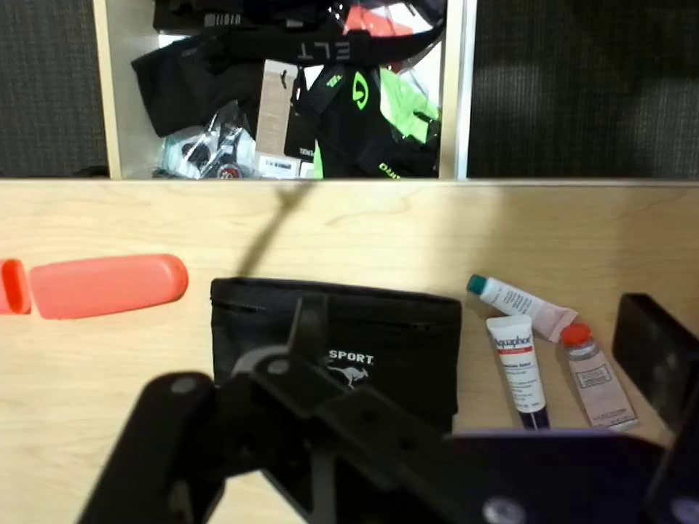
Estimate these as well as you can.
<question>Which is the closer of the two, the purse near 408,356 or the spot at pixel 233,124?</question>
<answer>Should be the purse near 408,356.</answer>
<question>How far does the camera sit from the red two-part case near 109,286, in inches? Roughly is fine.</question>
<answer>Somewhere near 15 in.</answer>
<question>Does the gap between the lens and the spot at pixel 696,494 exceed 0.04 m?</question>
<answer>yes</answer>
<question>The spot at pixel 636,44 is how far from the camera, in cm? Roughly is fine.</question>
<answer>Looks like 98 cm.</answer>
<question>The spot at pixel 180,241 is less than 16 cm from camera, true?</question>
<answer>no</answer>
